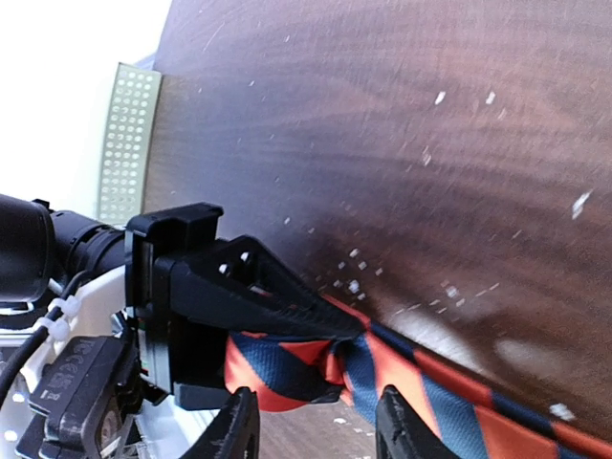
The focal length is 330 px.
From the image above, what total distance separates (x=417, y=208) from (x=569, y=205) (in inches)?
2.34

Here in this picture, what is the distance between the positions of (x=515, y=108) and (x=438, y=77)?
0.036 m

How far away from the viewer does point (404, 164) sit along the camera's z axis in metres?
0.129

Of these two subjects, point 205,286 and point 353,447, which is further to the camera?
point 353,447

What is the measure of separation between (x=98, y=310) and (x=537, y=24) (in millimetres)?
199

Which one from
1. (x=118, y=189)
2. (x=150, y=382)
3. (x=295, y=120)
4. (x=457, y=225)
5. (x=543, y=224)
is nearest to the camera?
(x=543, y=224)

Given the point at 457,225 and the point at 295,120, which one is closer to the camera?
the point at 457,225

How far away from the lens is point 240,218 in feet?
0.760

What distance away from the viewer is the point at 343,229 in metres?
0.155

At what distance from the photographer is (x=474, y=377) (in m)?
0.100

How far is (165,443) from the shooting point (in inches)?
17.75

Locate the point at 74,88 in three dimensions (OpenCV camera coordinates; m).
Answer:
(-0.508, -0.299, 0.523)

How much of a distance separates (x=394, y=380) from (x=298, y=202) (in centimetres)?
10.6

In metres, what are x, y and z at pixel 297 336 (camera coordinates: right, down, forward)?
(-0.005, 0.043, 0.124)

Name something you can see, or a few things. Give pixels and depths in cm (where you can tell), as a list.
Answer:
- small roll (287, 368): 12.3 cm
- tie (449, 397)

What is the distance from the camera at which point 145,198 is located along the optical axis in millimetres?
492

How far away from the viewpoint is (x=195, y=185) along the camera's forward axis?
0.307 meters

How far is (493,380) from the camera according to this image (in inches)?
3.73
